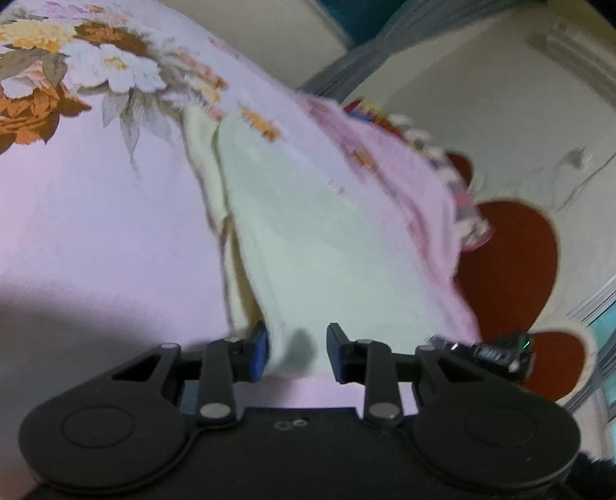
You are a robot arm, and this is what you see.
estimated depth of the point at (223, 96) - 35 cm.
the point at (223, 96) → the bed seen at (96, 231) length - 32 cm.
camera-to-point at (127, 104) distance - 17 cm.
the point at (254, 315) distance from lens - 16 cm.
